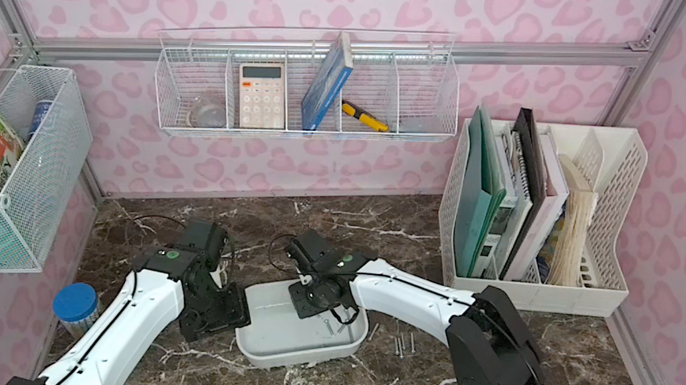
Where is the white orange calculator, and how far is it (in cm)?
(261, 85), 96.7 cm
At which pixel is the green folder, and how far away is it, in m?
(478, 200), 0.816 m
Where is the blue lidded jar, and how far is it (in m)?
(69, 299), 0.810 m
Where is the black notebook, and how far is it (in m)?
(525, 127), 0.908 m
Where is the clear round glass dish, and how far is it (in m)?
(204, 114), 0.955 m
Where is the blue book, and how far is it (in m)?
(325, 96), 0.912 m
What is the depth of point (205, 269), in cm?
65.0
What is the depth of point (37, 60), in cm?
96.3
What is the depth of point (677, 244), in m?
0.945
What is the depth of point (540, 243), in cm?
96.1
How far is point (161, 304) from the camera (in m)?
0.561
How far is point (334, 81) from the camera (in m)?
0.884
